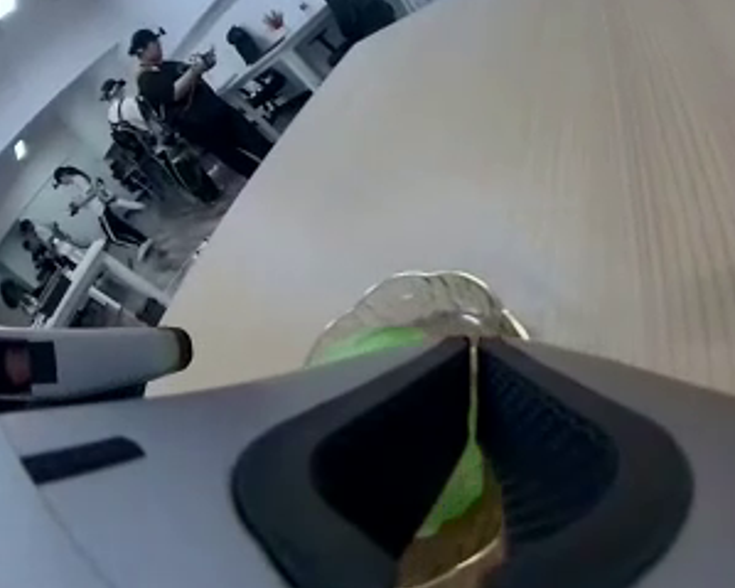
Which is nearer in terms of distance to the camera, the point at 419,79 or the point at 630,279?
the point at 630,279

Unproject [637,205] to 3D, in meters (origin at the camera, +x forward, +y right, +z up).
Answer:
(0.165, 0.147, 0.040)

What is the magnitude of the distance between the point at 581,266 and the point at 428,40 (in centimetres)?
50.8

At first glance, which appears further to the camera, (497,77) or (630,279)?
(497,77)

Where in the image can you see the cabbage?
(374, 338)

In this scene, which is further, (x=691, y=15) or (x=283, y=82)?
(x=283, y=82)

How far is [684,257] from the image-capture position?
0.454 feet

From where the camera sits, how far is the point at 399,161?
0.35m

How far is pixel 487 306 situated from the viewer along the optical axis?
0.20 meters

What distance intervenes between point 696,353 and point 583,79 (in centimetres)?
23.4

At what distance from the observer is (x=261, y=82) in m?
3.74

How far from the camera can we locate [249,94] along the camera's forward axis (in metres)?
3.75

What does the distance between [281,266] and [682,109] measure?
386mm

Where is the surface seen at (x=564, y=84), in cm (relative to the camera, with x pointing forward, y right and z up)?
(24.4, 16.2, 16.9)

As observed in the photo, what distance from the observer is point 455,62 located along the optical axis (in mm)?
392

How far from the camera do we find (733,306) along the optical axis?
4.57 inches

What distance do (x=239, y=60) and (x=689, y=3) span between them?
456.5cm

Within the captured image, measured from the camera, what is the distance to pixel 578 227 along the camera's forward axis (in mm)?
188
